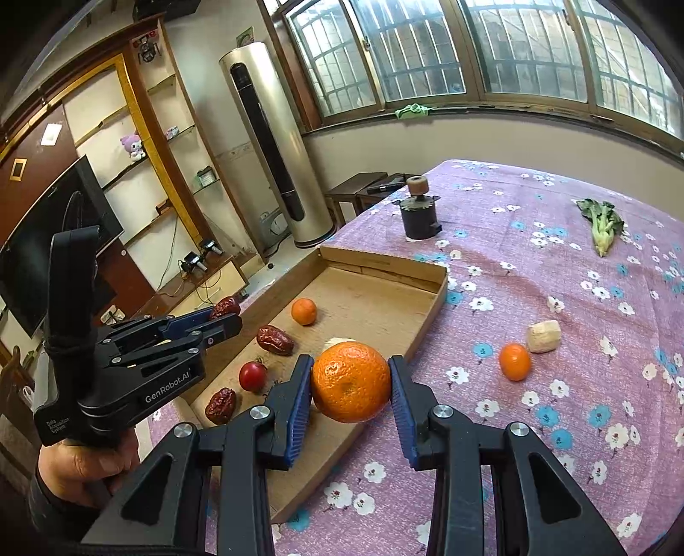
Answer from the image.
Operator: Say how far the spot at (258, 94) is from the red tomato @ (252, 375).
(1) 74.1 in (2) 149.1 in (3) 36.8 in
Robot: 1
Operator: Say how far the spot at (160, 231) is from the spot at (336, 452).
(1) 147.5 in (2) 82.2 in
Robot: 2
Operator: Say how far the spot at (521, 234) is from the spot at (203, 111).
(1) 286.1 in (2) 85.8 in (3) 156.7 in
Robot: 2
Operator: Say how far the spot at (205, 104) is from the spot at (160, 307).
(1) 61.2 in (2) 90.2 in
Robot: 1
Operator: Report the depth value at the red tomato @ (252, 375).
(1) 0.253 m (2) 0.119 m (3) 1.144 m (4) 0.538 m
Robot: 1
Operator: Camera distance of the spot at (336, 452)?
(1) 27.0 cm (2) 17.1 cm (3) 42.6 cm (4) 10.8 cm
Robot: 2
